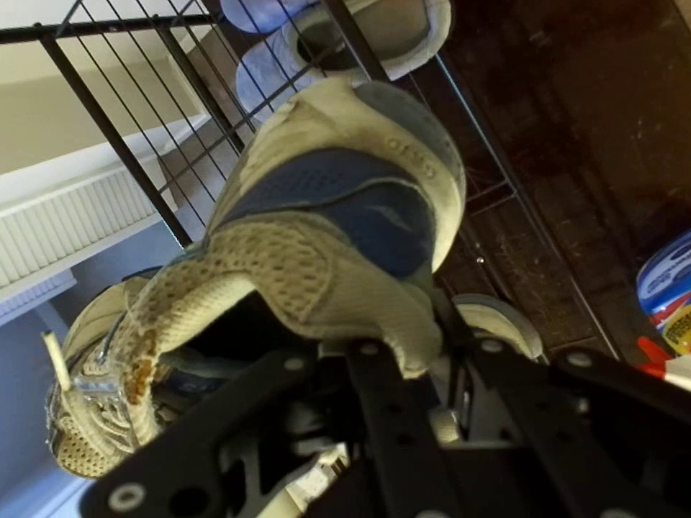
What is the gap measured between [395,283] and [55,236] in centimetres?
159.8

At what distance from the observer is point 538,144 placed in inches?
26.78

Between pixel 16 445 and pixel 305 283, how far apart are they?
2745 mm

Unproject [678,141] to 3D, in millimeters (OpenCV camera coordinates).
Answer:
(369, -131, 618)

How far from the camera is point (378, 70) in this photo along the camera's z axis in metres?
0.408

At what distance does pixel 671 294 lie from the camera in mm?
578

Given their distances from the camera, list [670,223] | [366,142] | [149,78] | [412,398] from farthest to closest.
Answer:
[149,78] > [670,223] > [366,142] > [412,398]

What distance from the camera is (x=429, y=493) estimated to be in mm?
75

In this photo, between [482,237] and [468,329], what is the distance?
0.646 metres

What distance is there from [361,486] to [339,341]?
4.7 centimetres

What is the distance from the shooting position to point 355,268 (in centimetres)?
13.1

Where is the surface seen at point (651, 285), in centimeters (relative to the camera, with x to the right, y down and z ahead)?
(34.4, 3.0, 62.6)

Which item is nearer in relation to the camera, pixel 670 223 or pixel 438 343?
pixel 438 343

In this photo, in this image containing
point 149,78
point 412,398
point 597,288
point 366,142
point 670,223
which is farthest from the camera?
point 149,78

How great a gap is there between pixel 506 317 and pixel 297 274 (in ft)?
1.068

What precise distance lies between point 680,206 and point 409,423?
0.674 meters

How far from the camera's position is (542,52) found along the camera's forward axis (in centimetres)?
63.4

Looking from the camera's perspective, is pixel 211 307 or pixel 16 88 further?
pixel 16 88

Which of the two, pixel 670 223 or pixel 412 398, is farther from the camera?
pixel 670 223

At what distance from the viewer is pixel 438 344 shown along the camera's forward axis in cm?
14.3

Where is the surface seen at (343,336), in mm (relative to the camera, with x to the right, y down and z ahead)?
(-1, 19, 130)

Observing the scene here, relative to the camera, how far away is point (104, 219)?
1610 millimetres

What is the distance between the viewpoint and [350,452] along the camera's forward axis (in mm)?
115
